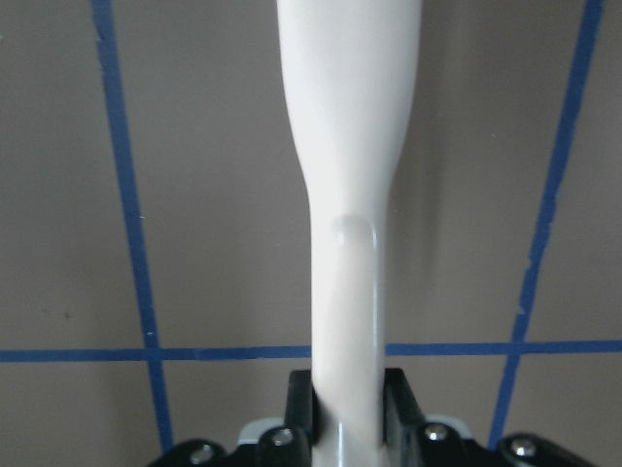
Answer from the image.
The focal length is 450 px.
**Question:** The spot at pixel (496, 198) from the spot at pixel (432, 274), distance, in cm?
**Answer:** approx. 5.8 cm

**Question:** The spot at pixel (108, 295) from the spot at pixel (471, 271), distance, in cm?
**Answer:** approx. 22.4 cm

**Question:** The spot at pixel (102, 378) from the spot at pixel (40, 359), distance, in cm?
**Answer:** approx. 4.1 cm

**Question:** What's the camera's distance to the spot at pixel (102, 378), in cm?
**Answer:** approx. 30.3 cm

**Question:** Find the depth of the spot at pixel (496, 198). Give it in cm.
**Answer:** approx. 25.5 cm

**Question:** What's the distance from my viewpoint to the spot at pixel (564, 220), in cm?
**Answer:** approx. 26.1 cm

